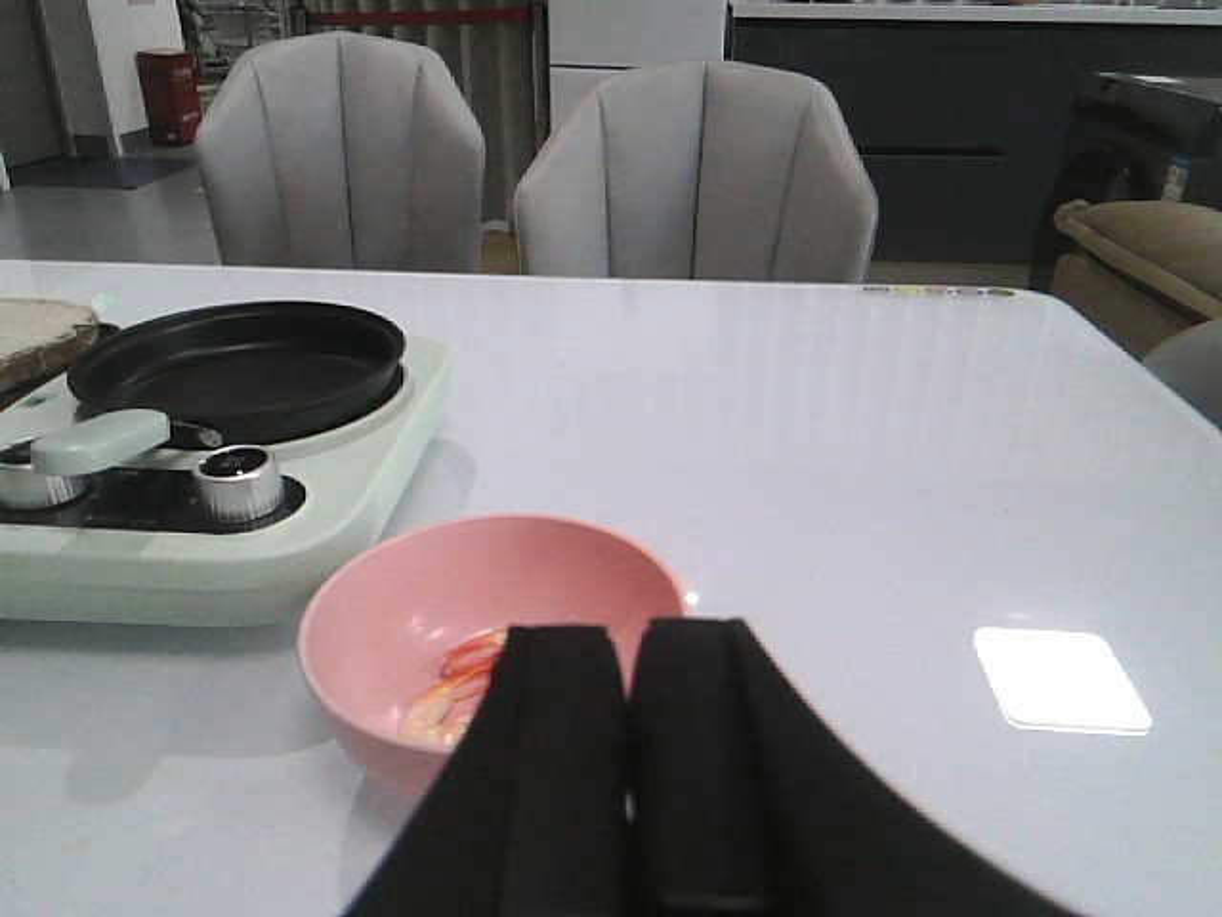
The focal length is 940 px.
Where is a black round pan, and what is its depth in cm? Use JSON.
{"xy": [264, 373], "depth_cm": 53.0}
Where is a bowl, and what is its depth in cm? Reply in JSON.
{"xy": [443, 583], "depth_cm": 37.7}
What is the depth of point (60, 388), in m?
0.499
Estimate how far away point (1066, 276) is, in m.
1.594
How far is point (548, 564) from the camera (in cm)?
38.7
